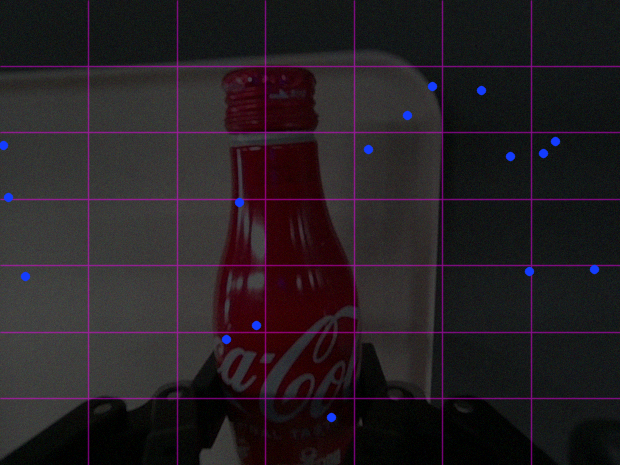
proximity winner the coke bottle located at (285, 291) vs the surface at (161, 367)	The coke bottle located at (285, 291).
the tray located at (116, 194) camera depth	21.1 cm.
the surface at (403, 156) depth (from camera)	18.5 cm.
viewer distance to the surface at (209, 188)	20.2 cm.
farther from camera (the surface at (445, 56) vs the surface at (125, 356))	The surface at (125, 356).
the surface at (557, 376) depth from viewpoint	18.4 cm.
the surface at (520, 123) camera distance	17.5 cm.
